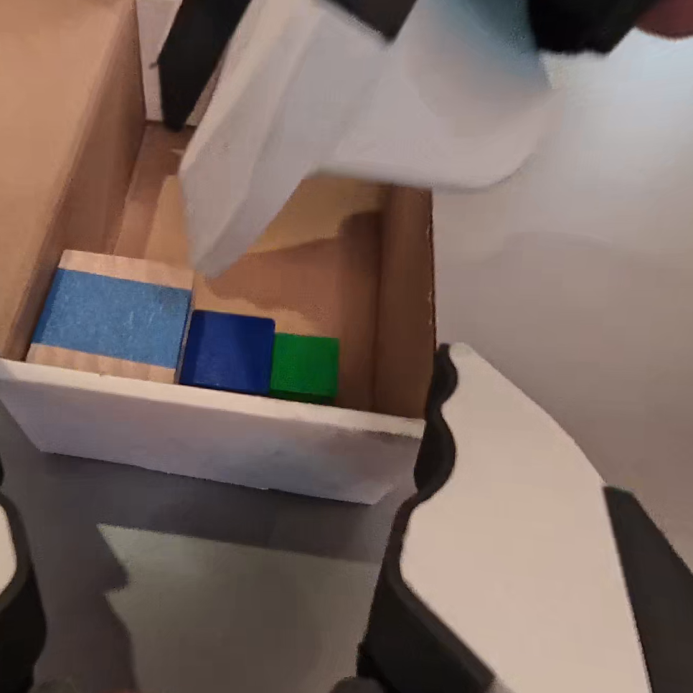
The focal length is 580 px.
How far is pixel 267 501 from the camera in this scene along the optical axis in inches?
6.74

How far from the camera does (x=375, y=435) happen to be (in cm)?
13.2

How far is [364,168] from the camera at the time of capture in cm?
10.9

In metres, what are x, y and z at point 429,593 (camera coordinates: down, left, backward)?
(0.030, -0.009, -0.071)

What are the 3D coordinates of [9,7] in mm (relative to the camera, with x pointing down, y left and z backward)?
(-102, 101, -161)

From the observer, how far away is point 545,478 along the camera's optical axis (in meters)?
0.09

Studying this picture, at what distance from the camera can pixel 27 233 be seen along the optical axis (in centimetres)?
14.1

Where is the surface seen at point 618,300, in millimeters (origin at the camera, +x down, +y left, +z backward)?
(-15, -93, -238)

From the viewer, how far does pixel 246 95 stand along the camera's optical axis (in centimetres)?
9.4

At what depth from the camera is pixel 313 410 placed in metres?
0.13

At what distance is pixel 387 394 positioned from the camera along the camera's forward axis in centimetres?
17.9

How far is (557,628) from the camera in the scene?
71mm
